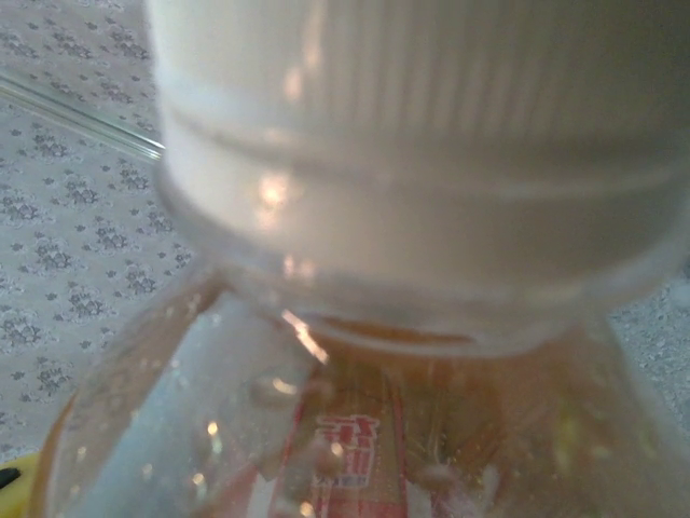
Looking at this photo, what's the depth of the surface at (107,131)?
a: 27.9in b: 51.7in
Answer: a
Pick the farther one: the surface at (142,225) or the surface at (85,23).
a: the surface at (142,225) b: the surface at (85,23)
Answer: a
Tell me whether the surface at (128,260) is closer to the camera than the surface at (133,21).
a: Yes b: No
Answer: b
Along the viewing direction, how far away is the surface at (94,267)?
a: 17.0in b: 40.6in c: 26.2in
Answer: c
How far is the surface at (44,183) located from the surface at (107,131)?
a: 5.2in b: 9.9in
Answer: a
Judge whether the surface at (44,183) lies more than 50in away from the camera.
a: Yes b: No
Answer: b
